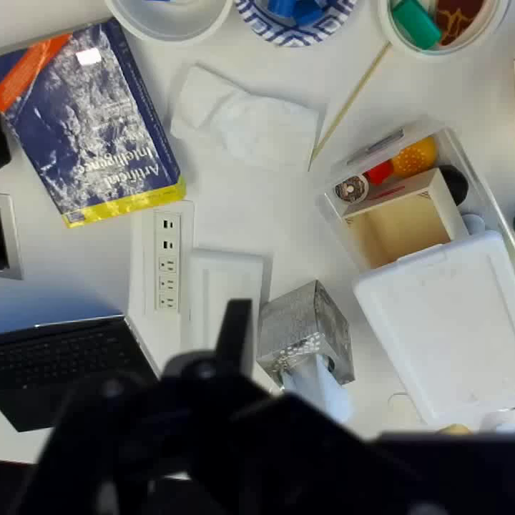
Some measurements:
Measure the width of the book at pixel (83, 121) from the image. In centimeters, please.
18.6
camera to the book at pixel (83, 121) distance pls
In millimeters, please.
674
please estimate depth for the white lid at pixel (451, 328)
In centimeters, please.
73.8
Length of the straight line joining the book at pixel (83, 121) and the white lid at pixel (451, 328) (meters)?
0.567
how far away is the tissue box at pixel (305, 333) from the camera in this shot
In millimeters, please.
744
